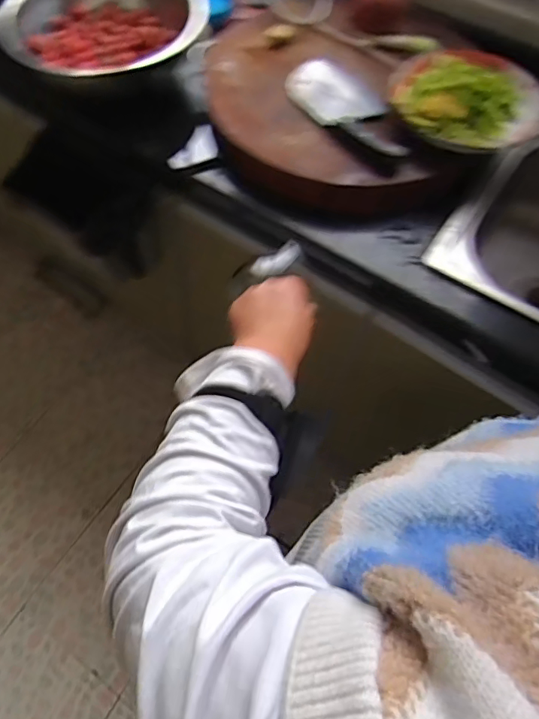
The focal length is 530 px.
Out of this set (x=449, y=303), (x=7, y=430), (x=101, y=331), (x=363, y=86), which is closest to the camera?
(x=449, y=303)

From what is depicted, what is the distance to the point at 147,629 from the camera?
23.9 centimetres

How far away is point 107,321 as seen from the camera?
1.45 m

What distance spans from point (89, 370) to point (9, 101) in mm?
707

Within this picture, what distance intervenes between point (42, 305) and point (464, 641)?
55.94 inches

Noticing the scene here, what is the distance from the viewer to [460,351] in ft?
2.64

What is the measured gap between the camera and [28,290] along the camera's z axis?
1.38m

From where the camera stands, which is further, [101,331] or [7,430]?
[101,331]

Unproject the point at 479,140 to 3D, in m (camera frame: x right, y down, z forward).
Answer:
(0.284, -0.304, 0.766)

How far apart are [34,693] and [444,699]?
1.25 meters

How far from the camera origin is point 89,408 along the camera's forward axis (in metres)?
1.31

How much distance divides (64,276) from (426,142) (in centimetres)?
99.8

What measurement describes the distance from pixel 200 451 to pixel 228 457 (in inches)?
0.77

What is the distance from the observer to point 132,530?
1.016 ft

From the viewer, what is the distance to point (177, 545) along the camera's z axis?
28.8 centimetres

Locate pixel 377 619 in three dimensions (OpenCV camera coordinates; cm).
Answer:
(3.5, 8.7, 18.6)

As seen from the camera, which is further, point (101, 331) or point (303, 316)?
point (101, 331)

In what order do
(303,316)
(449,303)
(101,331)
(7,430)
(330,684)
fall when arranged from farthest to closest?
(101,331) → (7,430) → (449,303) → (303,316) → (330,684)

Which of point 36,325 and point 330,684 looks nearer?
point 330,684

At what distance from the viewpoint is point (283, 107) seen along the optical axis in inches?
30.61

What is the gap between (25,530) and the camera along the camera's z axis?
47.46 inches

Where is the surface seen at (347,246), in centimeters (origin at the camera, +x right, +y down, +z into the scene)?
(10.3, -15.6, 74.5)

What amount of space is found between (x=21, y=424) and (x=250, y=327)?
1.05 m
